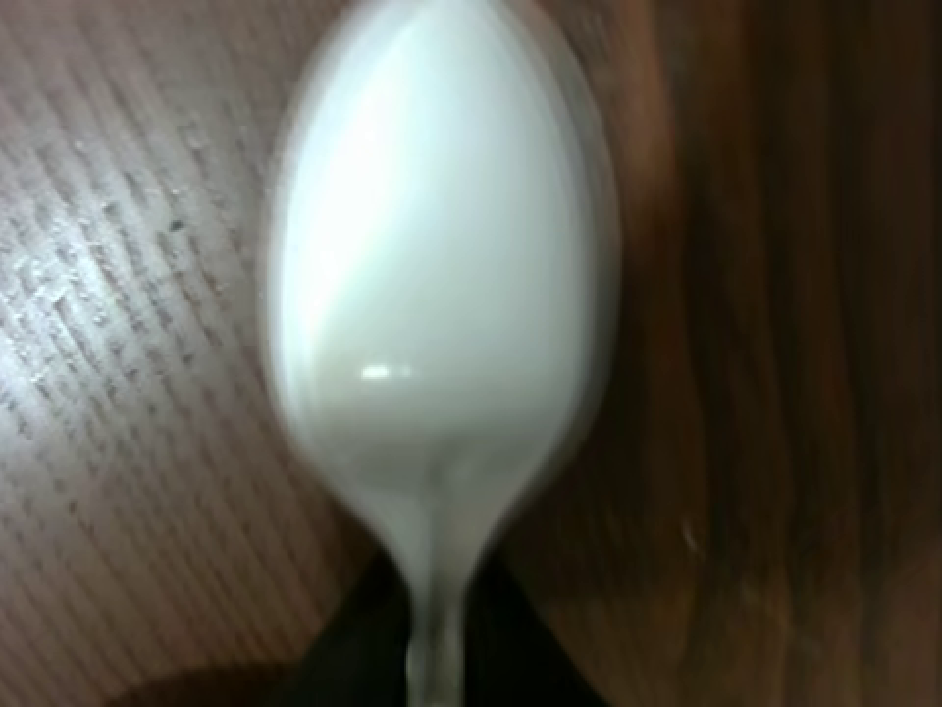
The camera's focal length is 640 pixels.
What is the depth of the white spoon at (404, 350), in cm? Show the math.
Physical size ≈ 4.4 cm
Endpoints: (268, 346), (605, 358)
Size in pixels = sqrt((605 - 268)^2 + (358 - 346)^2) = 337 px
Depth = focal length * physical size / size in pixels = 640 * 4.4 / 337 = 8.4 cm
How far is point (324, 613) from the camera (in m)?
0.098
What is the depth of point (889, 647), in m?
0.107
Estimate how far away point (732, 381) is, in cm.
8.7
